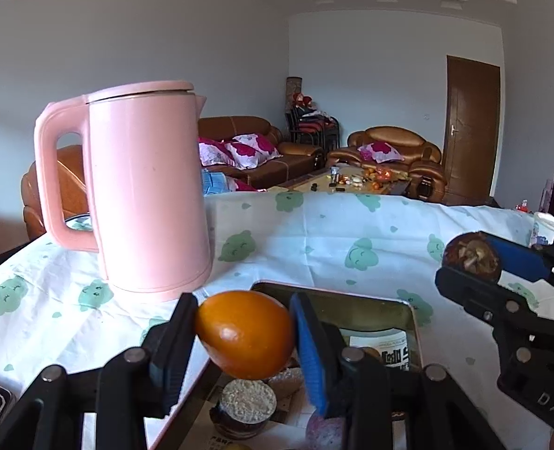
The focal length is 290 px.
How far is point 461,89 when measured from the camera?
320.9 cm

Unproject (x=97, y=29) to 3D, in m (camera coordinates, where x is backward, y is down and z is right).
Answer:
(-1.652, -1.708, -1.467)

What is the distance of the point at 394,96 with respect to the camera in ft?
12.217

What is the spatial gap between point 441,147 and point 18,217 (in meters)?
5.019

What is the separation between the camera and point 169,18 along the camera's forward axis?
2239 mm

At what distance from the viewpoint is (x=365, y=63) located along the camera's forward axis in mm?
3761

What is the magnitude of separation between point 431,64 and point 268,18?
2561 millimetres

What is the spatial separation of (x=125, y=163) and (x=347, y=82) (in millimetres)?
4516

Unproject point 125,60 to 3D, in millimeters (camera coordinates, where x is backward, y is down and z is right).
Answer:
(-2004, -1516, -1324)

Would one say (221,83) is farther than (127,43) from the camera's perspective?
Yes

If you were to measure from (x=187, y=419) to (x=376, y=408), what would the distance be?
14.3 cm

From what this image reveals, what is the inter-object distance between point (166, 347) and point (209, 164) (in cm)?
234.9

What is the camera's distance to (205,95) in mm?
2960

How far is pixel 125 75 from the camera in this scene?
205.6 cm

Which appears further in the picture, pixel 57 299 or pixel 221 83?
pixel 221 83

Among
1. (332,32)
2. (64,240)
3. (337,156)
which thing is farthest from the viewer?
(332,32)

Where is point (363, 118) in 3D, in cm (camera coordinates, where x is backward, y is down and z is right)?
(-406.8, -163.0, 136.2)

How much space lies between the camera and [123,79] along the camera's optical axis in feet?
6.740

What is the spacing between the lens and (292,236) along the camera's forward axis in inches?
16.18

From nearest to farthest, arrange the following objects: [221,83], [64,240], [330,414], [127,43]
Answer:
[330,414] < [64,240] < [127,43] < [221,83]

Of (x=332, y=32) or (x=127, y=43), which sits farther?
(x=332, y=32)

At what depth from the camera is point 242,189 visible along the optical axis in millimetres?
1659

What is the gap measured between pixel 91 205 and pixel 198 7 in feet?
11.172
